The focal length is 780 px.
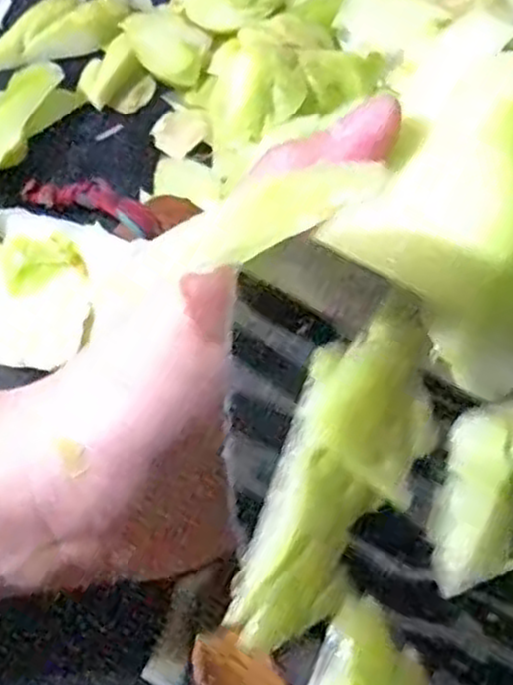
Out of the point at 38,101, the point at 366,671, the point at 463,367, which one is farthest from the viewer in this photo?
the point at 38,101

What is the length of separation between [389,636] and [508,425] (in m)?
0.042

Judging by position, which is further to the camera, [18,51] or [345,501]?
[18,51]

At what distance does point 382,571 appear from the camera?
0.130m

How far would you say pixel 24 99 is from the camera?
0.321 metres

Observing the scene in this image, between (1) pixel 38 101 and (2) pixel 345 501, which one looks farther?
(1) pixel 38 101

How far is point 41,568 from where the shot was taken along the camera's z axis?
184 mm

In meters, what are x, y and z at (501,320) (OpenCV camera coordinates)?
(0.046, -0.004, 0.147)

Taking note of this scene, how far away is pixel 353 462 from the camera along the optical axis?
12.7 cm

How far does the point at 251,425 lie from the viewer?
0.421ft

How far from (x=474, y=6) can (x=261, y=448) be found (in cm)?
27.2

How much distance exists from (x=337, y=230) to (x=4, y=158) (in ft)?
0.670

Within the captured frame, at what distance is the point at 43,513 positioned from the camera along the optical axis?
6.92 inches

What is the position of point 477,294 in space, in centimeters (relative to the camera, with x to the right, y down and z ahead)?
(4.1, -0.9, 14.7)

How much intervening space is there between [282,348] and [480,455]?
0.039 m

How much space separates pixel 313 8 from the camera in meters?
0.348

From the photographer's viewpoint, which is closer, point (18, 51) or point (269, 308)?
point (269, 308)

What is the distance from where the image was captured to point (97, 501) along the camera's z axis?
17.5 cm

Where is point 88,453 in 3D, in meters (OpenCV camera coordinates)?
(-0.036, 0.024, 0.169)

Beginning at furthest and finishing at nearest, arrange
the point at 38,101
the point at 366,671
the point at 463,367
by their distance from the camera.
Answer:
the point at 38,101, the point at 463,367, the point at 366,671

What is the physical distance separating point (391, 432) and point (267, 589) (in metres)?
0.033

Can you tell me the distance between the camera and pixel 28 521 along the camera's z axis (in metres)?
0.176
